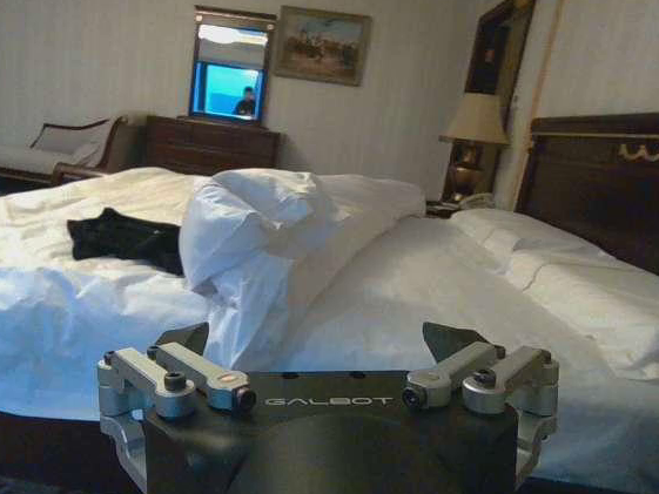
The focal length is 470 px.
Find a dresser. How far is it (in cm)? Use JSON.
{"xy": [187, 146], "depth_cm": 390.1}
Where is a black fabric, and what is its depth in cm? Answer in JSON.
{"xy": [116, 236], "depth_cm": 116.9}
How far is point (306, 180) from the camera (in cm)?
110.9
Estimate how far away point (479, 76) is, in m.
3.939
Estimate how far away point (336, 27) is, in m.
4.084
